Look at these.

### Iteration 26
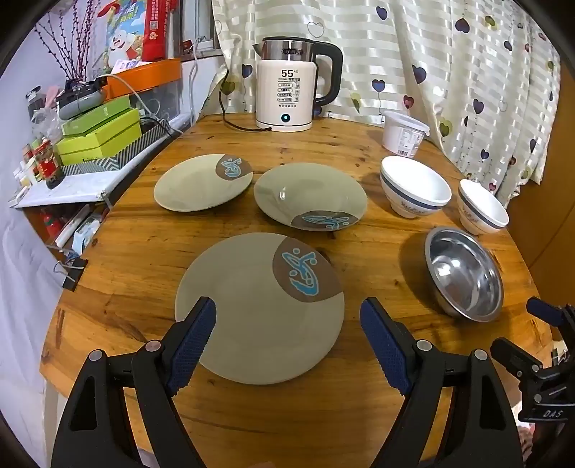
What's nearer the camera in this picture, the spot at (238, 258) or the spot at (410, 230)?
The spot at (238, 258), by the look of it.
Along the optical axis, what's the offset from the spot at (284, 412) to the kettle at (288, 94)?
About 0.281 meters.

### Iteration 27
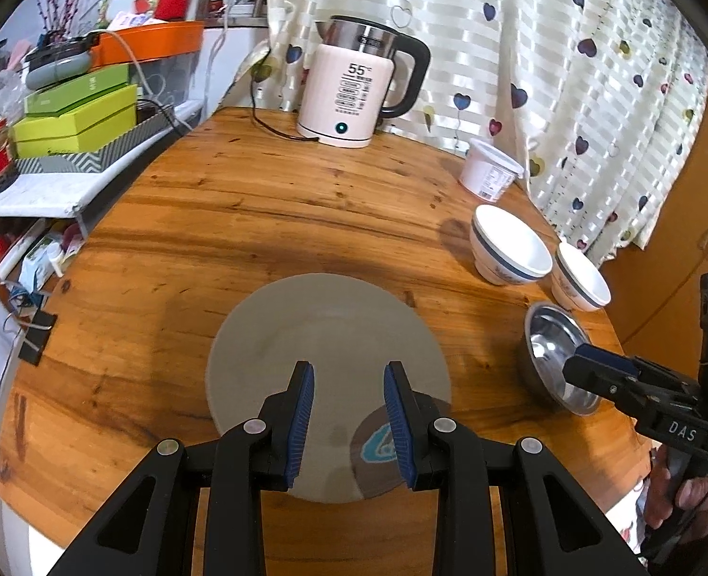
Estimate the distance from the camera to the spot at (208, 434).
Approximately 0.147 meters.
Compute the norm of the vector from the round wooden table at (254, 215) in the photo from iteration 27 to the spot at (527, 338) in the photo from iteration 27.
Straight line: 0.292 meters.
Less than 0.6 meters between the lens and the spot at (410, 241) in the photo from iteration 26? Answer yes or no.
Yes
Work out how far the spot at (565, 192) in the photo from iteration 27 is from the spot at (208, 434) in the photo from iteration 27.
Roughly 1.125 meters.
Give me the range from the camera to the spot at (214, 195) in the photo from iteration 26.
Estimated at 0.290 meters.
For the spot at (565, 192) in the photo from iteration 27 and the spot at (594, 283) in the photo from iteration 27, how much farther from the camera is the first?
It's 0.444 meters deeper.
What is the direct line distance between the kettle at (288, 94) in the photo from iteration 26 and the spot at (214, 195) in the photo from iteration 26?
About 0.309 meters apart.
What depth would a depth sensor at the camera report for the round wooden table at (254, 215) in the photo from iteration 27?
It's about 0.288 meters away.
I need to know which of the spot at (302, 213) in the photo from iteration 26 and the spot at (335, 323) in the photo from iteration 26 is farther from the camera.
The more distant is the spot at (302, 213) in the photo from iteration 26.
